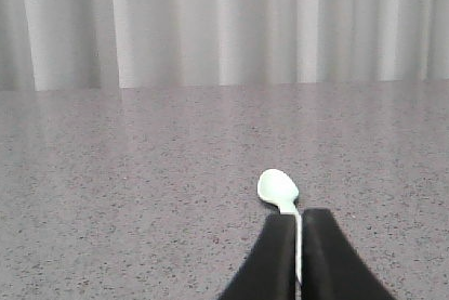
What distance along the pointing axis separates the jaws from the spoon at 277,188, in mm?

272 mm or so.

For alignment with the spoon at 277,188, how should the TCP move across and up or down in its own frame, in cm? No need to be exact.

You'd move 1 cm left and 14 cm down.

